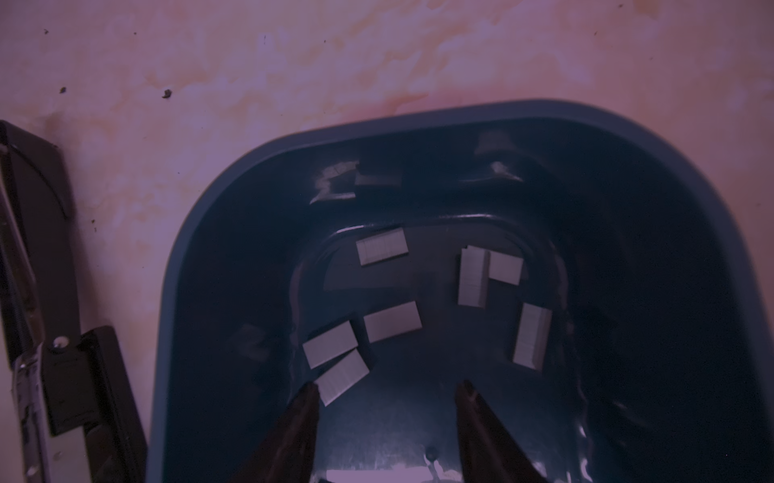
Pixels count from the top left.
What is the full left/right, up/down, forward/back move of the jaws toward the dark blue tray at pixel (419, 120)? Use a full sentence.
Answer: The TCP reaches the dark blue tray at pixel (419, 120) after a tool-frame translation of 1.2 cm to the right, 8.1 cm up and 2.9 cm forward.
